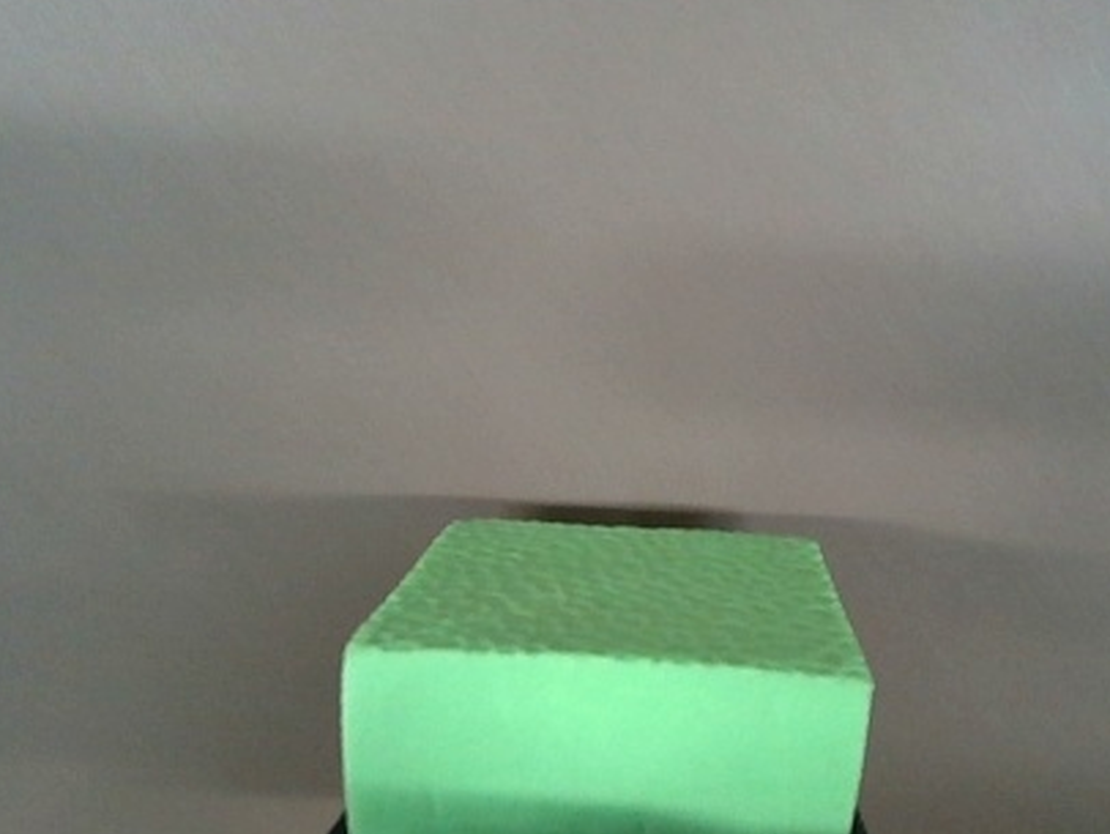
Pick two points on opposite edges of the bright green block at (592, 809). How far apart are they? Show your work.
Real size ~ 5.9 cm
Opposite edges: (348, 809), (854, 809)
Apparent size = 854 - 348 = 506 px
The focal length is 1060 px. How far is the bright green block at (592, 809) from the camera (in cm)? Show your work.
Depth = focal length * real size / apparent size = 1060 * 5.9 / 506 = 12.4 cm
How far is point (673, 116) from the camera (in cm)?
17.6
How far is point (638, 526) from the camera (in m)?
0.196
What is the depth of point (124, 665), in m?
0.196
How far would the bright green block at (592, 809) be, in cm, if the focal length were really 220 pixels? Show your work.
Depth = focal length * real size / apparent size = 220 * 5.9 / 506 = 2.6 cm
